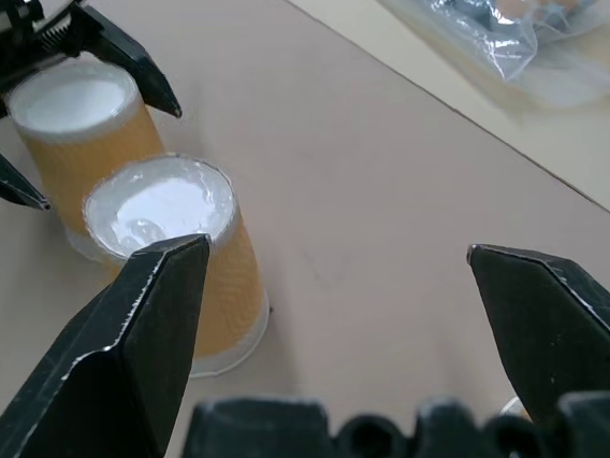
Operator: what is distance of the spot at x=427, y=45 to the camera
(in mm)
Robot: 380 mm
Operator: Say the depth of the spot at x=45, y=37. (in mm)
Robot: 234 mm
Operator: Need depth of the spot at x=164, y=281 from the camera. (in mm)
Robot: 73 mm
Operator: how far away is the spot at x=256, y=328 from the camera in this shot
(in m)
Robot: 0.209 m
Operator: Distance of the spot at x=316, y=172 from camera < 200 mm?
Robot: no
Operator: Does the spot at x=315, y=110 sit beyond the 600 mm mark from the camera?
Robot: no
